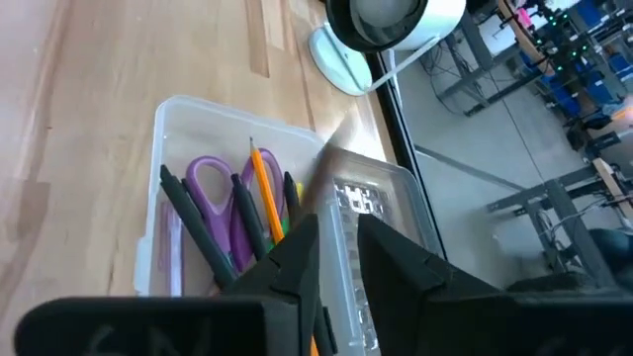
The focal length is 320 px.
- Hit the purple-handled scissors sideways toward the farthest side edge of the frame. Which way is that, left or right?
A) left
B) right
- B
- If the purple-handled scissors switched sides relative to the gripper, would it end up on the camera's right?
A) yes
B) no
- A
